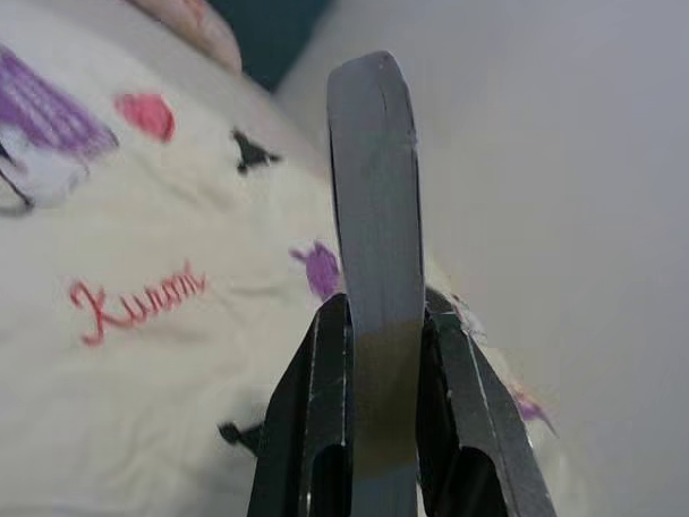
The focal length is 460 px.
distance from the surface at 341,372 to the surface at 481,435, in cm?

About 2.4cm.

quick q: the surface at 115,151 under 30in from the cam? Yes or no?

Yes.

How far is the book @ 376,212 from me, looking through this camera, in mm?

About 88mm.

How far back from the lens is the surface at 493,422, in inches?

About 2.7in.

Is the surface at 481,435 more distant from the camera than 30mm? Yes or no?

Yes.

